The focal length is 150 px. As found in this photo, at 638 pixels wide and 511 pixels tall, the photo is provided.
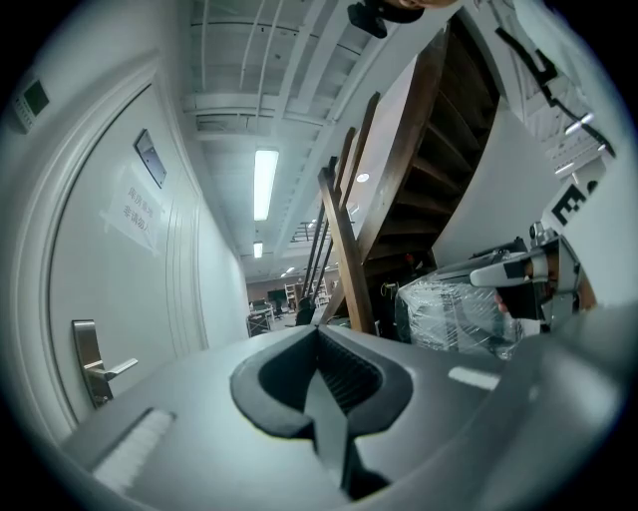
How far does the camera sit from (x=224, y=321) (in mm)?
1456

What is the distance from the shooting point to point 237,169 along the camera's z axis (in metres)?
1.42

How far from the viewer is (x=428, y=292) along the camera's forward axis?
27.45 inches

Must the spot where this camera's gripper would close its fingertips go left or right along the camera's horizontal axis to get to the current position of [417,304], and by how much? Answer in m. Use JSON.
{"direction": "right", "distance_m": 0.568}

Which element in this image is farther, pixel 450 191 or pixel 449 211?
pixel 449 211

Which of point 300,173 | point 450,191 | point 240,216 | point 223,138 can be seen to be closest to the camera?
point 223,138

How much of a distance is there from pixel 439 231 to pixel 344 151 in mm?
1398

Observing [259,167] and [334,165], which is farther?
[334,165]

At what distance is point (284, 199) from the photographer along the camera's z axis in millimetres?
2193

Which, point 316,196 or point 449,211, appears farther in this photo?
point 316,196

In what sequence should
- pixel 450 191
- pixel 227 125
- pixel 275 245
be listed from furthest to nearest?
1. pixel 275 245
2. pixel 450 191
3. pixel 227 125

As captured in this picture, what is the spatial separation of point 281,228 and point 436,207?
8.605 feet

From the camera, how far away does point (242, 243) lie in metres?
3.34

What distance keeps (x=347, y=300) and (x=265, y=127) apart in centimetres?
167.5

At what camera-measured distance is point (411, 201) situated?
100.6 centimetres

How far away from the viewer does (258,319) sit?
3404 mm

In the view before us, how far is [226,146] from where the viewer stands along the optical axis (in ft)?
3.65

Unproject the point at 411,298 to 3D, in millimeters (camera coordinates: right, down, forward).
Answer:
(569, 265, 807)

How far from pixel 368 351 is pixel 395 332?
5.884 feet

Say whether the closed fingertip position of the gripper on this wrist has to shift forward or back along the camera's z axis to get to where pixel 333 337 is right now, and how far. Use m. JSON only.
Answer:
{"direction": "back", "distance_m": 0.024}

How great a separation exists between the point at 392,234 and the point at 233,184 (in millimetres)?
1843

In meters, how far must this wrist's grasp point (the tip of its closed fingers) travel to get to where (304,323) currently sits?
1.83

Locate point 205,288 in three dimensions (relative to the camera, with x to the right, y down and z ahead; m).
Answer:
(-0.930, 0.283, 1.078)

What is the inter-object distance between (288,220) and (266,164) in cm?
138.7

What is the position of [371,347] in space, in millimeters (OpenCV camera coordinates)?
(28, 49, 69)

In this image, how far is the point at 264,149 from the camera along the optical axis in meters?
0.98

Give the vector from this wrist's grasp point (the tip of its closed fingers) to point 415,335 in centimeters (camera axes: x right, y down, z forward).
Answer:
(59.8, 44.6, 66.0)
